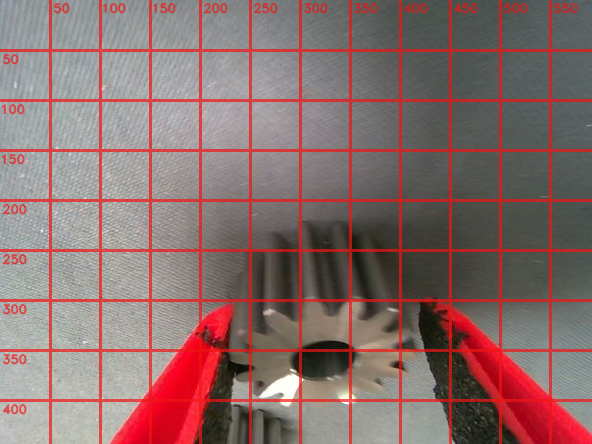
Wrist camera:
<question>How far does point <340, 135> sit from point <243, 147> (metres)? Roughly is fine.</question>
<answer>My estimate is 0.02m.</answer>
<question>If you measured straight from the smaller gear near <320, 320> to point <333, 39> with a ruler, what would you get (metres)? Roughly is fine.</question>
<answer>Close to 0.05m.</answer>
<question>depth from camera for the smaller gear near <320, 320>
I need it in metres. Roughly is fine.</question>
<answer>It's 0.07m away.</answer>
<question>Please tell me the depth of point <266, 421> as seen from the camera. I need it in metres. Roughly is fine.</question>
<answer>Somewhere near 0.14m.</answer>
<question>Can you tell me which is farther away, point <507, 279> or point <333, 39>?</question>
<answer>Point <507, 279> is deeper.</answer>
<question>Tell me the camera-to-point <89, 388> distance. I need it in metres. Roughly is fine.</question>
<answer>The depth is 0.12m.</answer>
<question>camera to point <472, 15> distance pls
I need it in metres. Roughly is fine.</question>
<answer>Point <472, 15> sits about 0.06m away.</answer>
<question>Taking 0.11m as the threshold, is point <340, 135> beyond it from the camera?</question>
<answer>No.</answer>
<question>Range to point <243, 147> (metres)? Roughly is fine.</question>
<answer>I'd estimate 0.07m.</answer>
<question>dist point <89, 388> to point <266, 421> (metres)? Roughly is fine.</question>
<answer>roughly 0.07m</answer>
